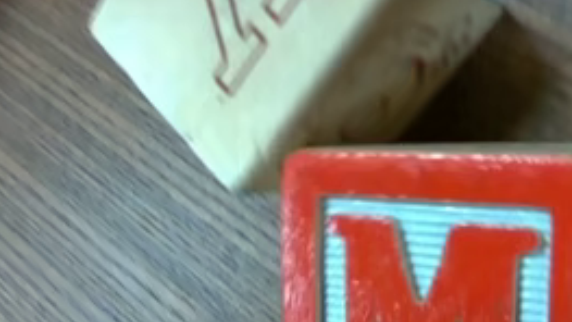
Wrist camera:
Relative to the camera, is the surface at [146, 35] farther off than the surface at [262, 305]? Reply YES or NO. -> NO
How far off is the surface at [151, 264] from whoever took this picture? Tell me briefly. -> The camera sees the surface at [151, 264] at a depth of 4.8 in.
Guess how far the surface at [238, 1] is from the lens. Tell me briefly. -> The range from the camera to the surface at [238, 1] is 2.8 in.
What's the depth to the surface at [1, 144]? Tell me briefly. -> From where the picture was taken, the surface at [1, 144] is about 5.6 in away.
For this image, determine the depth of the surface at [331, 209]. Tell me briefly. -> Relative to the camera, the surface at [331, 209] sits at a depth of 2.6 in.
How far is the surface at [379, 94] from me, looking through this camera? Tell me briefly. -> Measured from the camera, the surface at [379, 94] is 3.1 in away.
